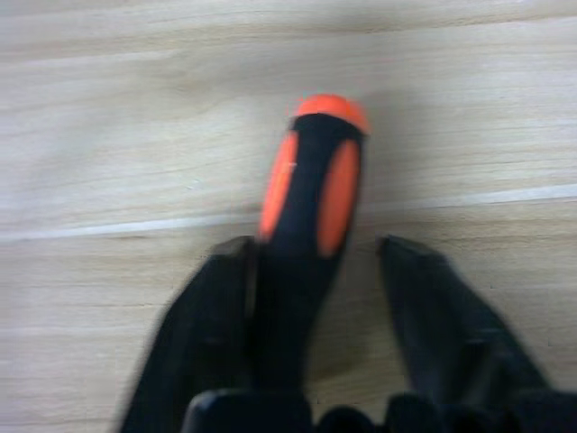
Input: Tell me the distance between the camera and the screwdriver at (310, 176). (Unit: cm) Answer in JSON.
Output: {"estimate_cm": 9.3}
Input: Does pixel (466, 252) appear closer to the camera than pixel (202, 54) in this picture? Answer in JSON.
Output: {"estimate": true}
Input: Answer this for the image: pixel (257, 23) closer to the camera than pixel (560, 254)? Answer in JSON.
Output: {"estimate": false}
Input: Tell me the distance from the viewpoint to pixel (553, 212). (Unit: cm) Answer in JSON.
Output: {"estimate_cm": 11.1}
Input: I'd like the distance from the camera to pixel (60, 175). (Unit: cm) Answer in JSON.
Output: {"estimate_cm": 12.4}
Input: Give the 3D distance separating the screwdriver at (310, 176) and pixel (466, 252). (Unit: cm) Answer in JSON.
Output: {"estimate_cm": 5.6}
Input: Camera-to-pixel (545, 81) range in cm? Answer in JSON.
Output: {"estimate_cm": 12.7}
